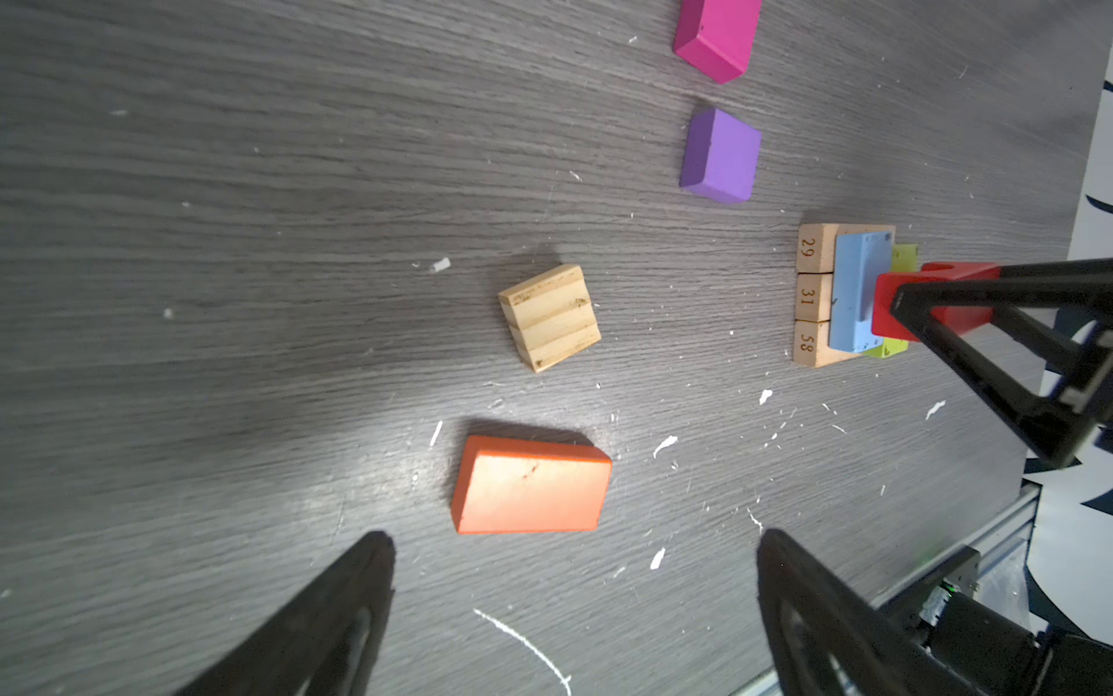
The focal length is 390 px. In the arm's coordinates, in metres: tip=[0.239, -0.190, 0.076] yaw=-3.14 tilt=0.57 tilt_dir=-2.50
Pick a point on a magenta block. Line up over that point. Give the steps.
Magenta block: pixel (716, 27)
Going straight down, the gripper lands at: (497, 462)
Gap right in the picture ≈ 0.092 m
Gap up in the picture ≈ 0.156 m
Picture right, in the arm's axes = (cos(yaw), sin(yaw)) = (cos(-3.14), sin(-3.14)) = (-1.000, -0.002)
Picture up, in the arm's axes = (-sin(yaw), cos(yaw)) = (0.002, -1.000)
Move = gap right · picture right + gap up · picture up = 0.092 · (-1.000, -0.002) + 0.156 · (0.002, -1.000) = (-0.092, -0.156) m
New position = tip + move = (0.239, -0.190) + (-0.092, -0.156) = (0.147, -0.346) m
Distance to move = √((-0.092)² + (-0.156)²) = 0.181 m
Already lined up (within 0.02 m)? 0.181 ≥ 0.02, so no
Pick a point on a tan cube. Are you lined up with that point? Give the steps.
Tan cube: pixel (546, 305)
Going straight down, the gripper lands at: (497, 462)
Gap right in the picture ≈ 0.019 m
Gap up in the picture ≈ 0.053 m
Picture right, in the arm's axes = (cos(yaw), sin(yaw)) = (cos(-3.14), sin(-3.14)) = (-1.000, -0.002)
Picture up, in the arm's axes = (-sin(yaw), cos(yaw)) = (0.002, -1.000)
Move = gap right · picture right + gap up · picture up = 0.019 · (-1.000, -0.002) + 0.053 · (0.002, -1.000) = (-0.019, -0.053) m
New position = tip + move = (0.239, -0.190) + (-0.019, -0.053) = (0.220, -0.243) m
Distance to move = √((-0.019)² + (-0.053)²) = 0.056 m
Lined up (within 0.02 m)? 0.056 ≥ 0.02, so no
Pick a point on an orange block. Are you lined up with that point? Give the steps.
Orange block: pixel (527, 486)
Going straight down, the gripper lands at: (497, 462)
Gap right in the picture ≈ 0.011 m
Gap up in the picture ≈ -0.012 m
Picture right, in the arm's axes = (cos(yaw), sin(yaw)) = (cos(-3.14), sin(-3.14)) = (-1.000, -0.002)
Picture up, in the arm's axes = (-sin(yaw), cos(yaw)) = (0.002, -1.000)
Move = gap right · picture right + gap up · picture up = 0.011 · (-1.000, -0.002) + (-0.012) · (0.002, -1.000) = (-0.011, 0.012) m
New position = tip + move = (0.239, -0.190) + (-0.011, 0.012) = (0.228, -0.178) m
Distance to move = √((-0.011)² + 0.012²) = 0.016 m
Lined up (within 0.02 m)? 0.016 < 0.02, so yes
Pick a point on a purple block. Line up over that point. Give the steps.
Purple block: pixel (724, 143)
Going straight down, the gripper lands at: (497, 462)
Gap right in the picture ≈ 0.101 m
Gap up in the picture ≈ 0.116 m
Picture right, in the arm's axes = (cos(yaw), sin(yaw)) = (cos(-3.14), sin(-3.14)) = (-1.000, -0.002)
Picture up, in the arm's axes = (-sin(yaw), cos(yaw)) = (0.002, -1.000)
Move = gap right · picture right + gap up · picture up = 0.101 · (-1.000, -0.002) + 0.116 · (0.002, -1.000) = (-0.101, -0.116) m
New position = tip + move = (0.239, -0.190) + (-0.101, -0.116) = (0.138, -0.306) m
Distance to move = √((-0.101)² + (-0.116)²) = 0.154 m
Already lined up (within 0.02 m)? 0.154 ≥ 0.02, so no
